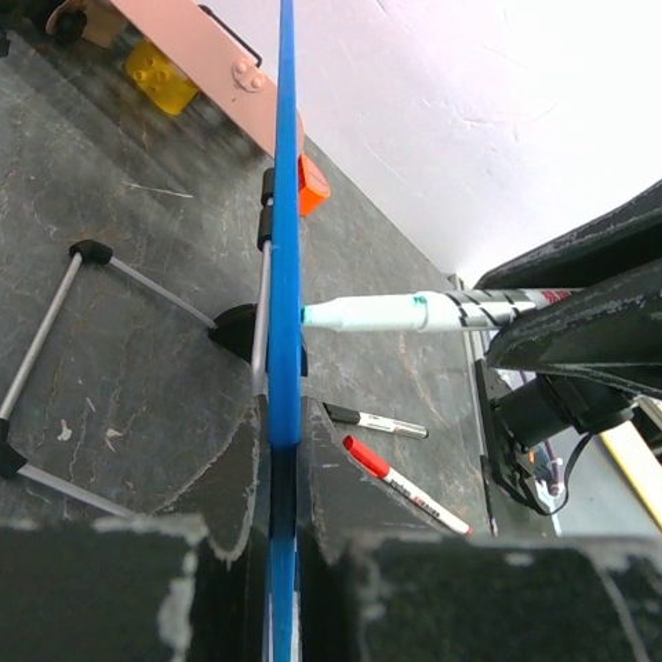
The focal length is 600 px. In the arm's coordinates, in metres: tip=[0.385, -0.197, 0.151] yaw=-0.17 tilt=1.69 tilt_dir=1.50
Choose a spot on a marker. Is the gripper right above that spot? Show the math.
Marker: pixel (482, 309)
Spot straight below the gripper: (44, 601)
Gap right in the image ≈ 0.022 m
Gap up in the image ≈ 0.012 m
Image right, in the arm's axes = (cos(yaw), sin(yaw)) = (cos(-0.17), sin(-0.17)) = (0.986, -0.169)
Image up, in the arm's axes = (-sin(yaw), cos(yaw)) = (0.169, 0.986)
Move = gap right × image right + gap up × image up = 0.022 × (0.986, -0.169) + 0.012 × (0.169, 0.986) = (0.024, 0.008) m
Goal = tip + move = (0.385, -0.197) + (0.024, 0.008) = (0.409, -0.189) m
Distance to move = √(0.024² + 0.008²) = 0.025 m
Lined up (within 0.02 m)? 0.025 ≥ 0.02, so no
